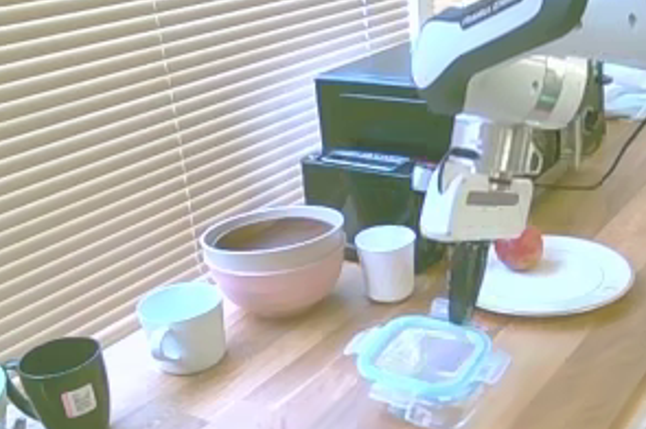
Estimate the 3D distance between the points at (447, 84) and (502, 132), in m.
0.140
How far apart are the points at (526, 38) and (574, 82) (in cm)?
15.0
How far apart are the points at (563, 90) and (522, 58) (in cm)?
11.8
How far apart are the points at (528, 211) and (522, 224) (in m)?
0.018
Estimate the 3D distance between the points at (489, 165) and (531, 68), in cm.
13.6
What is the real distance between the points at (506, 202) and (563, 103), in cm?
18.1
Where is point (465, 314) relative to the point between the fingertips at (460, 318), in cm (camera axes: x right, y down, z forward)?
0.4, -0.5, -1.3
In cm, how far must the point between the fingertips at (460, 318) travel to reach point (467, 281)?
5.0
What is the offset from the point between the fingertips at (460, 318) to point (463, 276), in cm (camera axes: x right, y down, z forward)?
0.1, -4.7, -2.5
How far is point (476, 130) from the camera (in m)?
0.907
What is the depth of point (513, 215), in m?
1.000
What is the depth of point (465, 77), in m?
0.764
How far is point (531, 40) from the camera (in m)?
0.677
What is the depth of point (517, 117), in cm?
82.9
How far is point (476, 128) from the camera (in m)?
0.907
